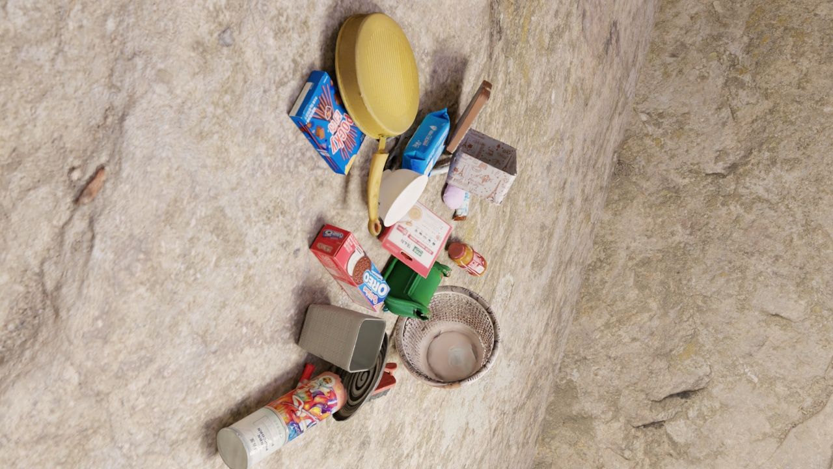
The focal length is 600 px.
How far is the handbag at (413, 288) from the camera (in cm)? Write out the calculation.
Edges: (383, 273), (450, 273)
True span ~ 13.5 cm
Apparent span = 450 - 383 = 67 px
Depth = focal length * true span / apparent span = 600 * 13.5 / 67 = 120.9 cm
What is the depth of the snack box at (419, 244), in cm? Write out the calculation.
Edges: (385, 228), (434, 263)
True span ~ 11.7 cm
Apparent span = sqrt((434 - 385)**2 + (263 - 228)**2) = 60 px
Depth = focal length * true span / apparent span = 600 * 11.7 / 60 = 117.0 cm
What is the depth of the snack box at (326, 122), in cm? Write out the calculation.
Edges: (313, 71), (346, 174)
True span ~ 16.8 cm
Apparent span = sqrt((346 - 313)**2 + (174 - 71)**2) = 108 px
Depth = focal length * true span / apparent span = 600 * 16.8 / 108 = 93.3 cm
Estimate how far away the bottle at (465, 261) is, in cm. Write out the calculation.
Edges: (449, 244), (484, 272)
True span ~ 11.2 cm
Apparent span = sqrt((484 - 449)**2 + (272 - 244)**2) = 45 px
Depth = focal length * true span / apparent span = 600 * 11.2 / 45 = 149.3 cm
